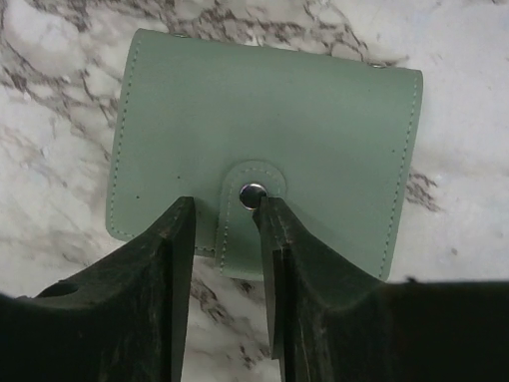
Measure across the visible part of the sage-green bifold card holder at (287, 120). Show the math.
True span ≈ 10.7 cm
Edge pixels: (114, 142), (403, 185)
Span in pixels = √((403 − 114)² + (185 − 142)²) = 292 px
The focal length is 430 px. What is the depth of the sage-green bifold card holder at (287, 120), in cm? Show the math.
Distance from the camera = focal length × true span ÷ span in pixels = 430 × 10.7 ÷ 292 = 15.8 cm
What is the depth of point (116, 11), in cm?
16.9
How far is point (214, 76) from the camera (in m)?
0.16
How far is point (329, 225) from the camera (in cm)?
15.5
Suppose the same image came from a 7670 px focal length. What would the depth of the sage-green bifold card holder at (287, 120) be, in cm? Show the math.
Distance from the camera = focal length × true span ÷ span in pixels = 7670 × 10.7 ÷ 292 = 281.1 cm
